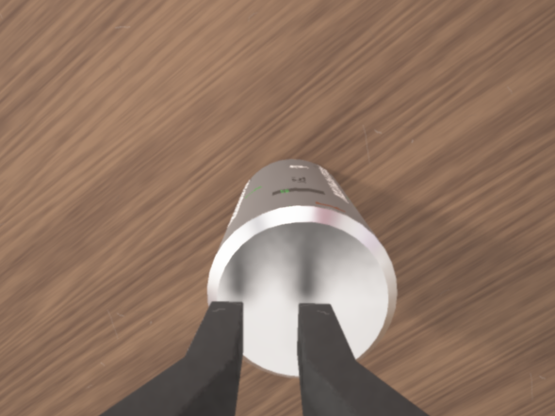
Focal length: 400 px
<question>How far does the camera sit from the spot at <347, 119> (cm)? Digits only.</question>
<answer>24.1</answer>
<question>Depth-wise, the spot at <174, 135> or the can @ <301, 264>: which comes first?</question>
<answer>can @ <301, 264></answer>
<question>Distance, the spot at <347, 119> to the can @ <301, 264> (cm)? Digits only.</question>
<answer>13.3</answer>
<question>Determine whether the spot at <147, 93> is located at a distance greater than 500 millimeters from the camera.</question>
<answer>No.</answer>
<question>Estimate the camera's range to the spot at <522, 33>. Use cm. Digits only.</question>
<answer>22.8</answer>
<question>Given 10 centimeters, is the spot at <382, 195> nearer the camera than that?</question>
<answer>No.</answer>
